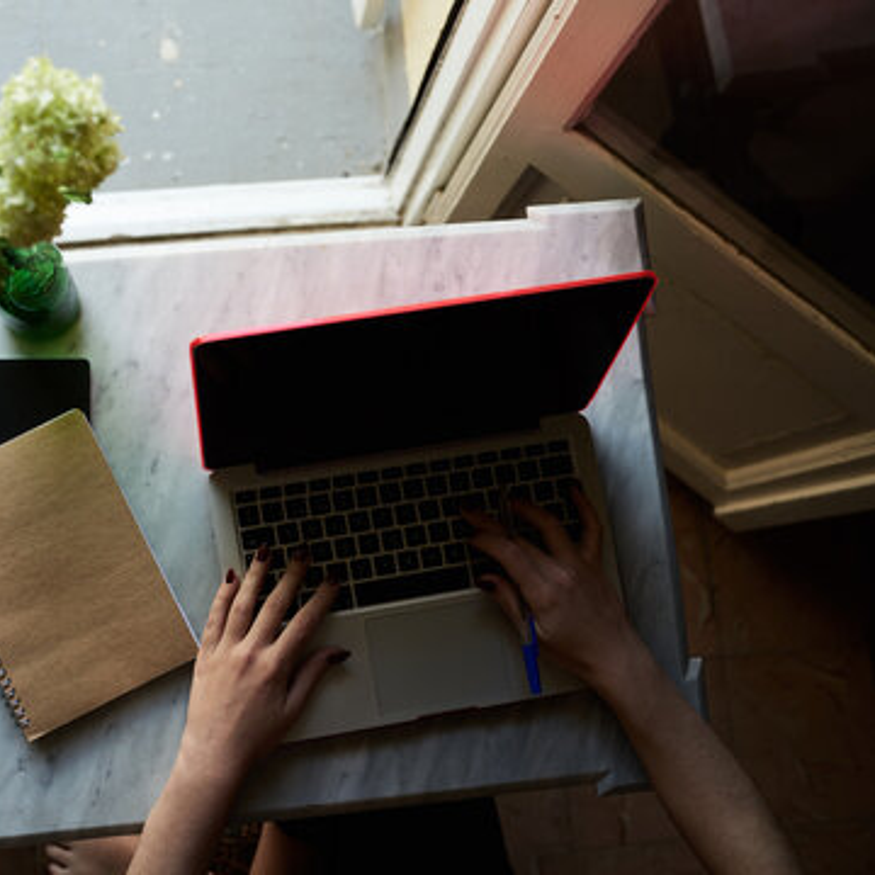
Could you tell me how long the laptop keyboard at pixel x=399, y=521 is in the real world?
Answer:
0.260m
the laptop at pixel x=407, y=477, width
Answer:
0.359m
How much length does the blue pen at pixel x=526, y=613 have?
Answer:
0.159m
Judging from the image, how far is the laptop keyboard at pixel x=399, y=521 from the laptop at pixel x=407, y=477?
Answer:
0.034m
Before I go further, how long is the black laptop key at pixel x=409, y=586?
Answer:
0.085m
